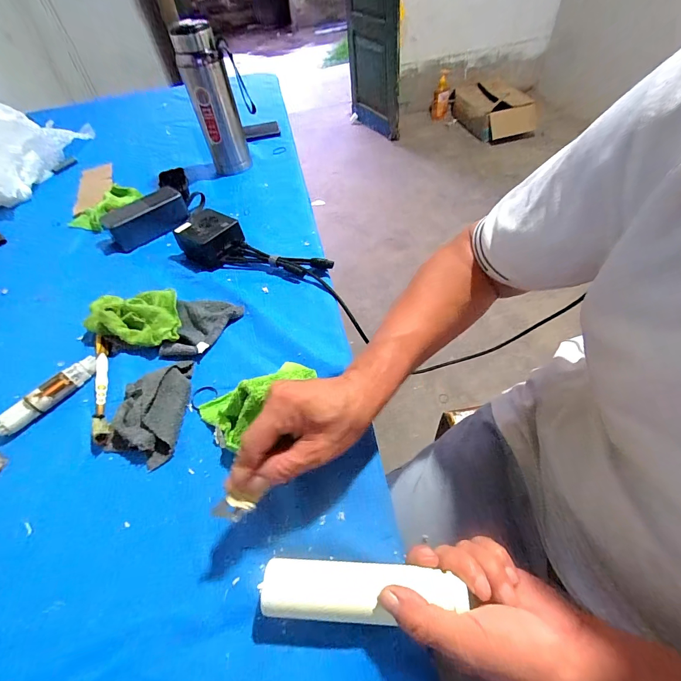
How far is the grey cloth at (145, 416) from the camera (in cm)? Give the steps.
Endpoints: (183, 362), (150, 471)
True size ≈ 12.1 cm
Apparent size = √((183 - 150)² + (471 - 362)²) = 114 px
Focal length ≈ 350 px
Distance from the camera = focal length × true size / apparent size = 350 × 12.1 / 114 = 37.1 cm
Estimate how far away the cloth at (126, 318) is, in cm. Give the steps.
Endpoints: (84, 326), (179, 316)
True size ≈ 12.5 cm
Apparent size = √((179 - 84)² + (326 - 316)²) = 96 px
Distance from the camera = focal length × true size / apparent size = 350 × 12.5 / 96 = 45.6 cm
